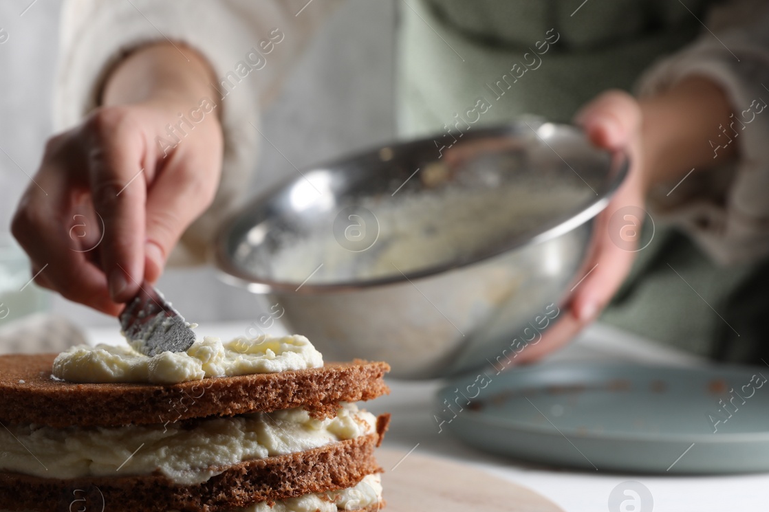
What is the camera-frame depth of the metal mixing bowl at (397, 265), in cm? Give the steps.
Edge pixels: (216, 253), (624, 178)
Physical size parallel to the image plane ≈ 23.6 cm
Size in pixels = √((624 − 216)² + (253 − 178)²) = 415 px
Focal length ≈ 2190 px
Depth = focal length × physical size / size in pixels = 2190 × 23.6 / 415 = 124.5 cm
